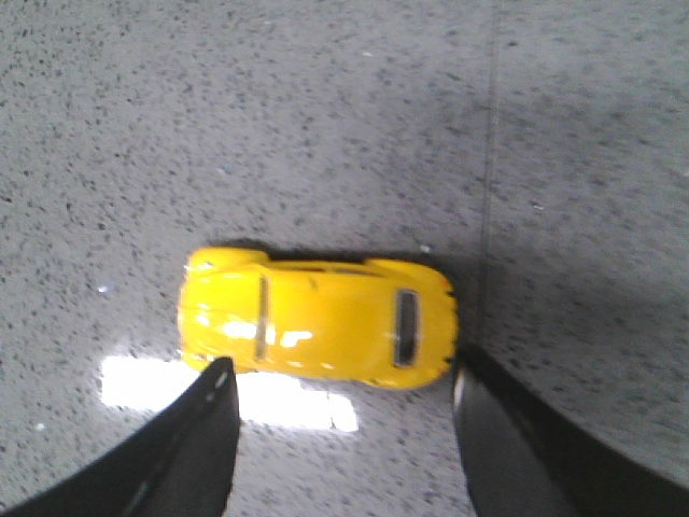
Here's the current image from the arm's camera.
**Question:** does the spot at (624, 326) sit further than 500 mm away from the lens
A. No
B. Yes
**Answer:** A. No

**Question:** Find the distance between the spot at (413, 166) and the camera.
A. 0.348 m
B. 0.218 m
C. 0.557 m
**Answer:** B. 0.218 m

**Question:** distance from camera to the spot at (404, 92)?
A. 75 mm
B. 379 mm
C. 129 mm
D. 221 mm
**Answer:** D. 221 mm

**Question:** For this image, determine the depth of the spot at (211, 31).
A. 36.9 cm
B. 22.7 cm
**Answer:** B. 22.7 cm

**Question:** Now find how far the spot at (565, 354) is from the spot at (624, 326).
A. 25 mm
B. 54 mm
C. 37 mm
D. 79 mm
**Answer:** A. 25 mm

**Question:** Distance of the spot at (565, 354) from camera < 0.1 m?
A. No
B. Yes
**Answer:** A. No

